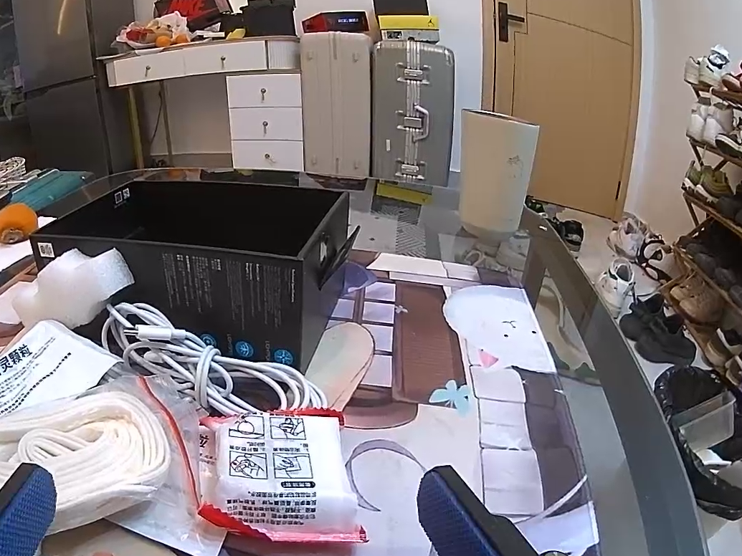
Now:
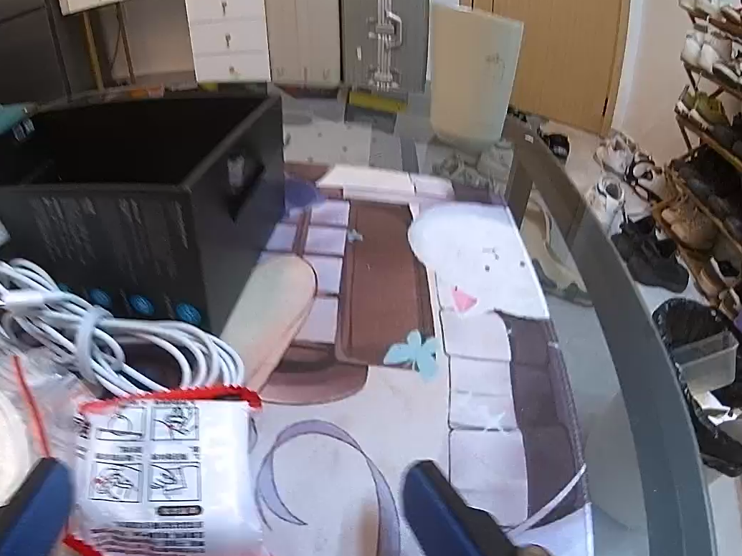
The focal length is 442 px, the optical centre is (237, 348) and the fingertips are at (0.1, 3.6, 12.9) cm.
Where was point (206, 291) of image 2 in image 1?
[301, 340]
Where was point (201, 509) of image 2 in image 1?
[314, 484]
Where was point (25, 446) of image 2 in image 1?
[165, 440]
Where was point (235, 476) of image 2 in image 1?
[336, 465]
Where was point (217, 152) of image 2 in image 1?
[315, 233]
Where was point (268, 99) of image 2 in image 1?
[343, 193]
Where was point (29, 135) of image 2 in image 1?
[125, 200]
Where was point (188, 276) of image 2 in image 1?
[290, 327]
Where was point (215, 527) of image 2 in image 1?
[324, 498]
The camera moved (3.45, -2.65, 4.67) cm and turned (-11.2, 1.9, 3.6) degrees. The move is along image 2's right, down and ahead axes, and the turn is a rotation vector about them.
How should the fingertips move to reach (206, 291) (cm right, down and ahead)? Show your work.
Match in image 1: (301, 340)
Lens distortion: small
Corrected for the turn = (301, 340) rotated by (11.2, -1.9, -3.6) degrees = (284, 249)
Parallax in x = 284 − 206 = 78 px
Pixels from centre = 284 − 237 = 47 px
Depth = (focal length × move right − pixels from centre × move ahead) / parallax = (442 × 3.45 − 47 × 4.67) / 78 = (1524.9 − 219.49) / 78 = 1305.41 / 78 = 16.7 cm
Right of the camera = (x − centre x) × depth / focal length = (206 − 237) × 16.7 / 442 = -1.2 cm
Down from the camera = (y − centre y) × depth / focal length = (291 − 348) × 16.7 / 442 = -2.2 cm
From the fingertips = (right, down, depth) − fingertips = (-1.2, -2.2, 16.7) − (0.1, 3.6, 12.9) = (-1.3, -5.8, 3.8) cm
Between the fingers? no
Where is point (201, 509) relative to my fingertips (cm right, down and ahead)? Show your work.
Match in image 1: (314, 484)
Lens distortion: small
Corrected for the turn = (314, 484) rotated by (11.2, -1.9, -3.6) degrees = (302, 389)
Parallax in y = 389 − 509 = -120 px
Pixels from centre = 389 − 348 = 41 px
Depth = (focal length × move down − pixels from centre × move ahead) / parallax = (442 × (-2.65) − 41 × 4.67) / (-120) = (-1171.3 − 191.47) / (-120) = -1362.77 / (-120) = 11.4 cm
Right of the camera ≈ -1.0 cm
Down from the camera ≈ 4.3 cm
From the fingertips = (right, down, depth) − fingertips = (-1.0, 4.3, 11.4) − (0.1, 3.6, 12.9) = (-1.1, 0.7, -1.5) cm
Between the fingers? yes
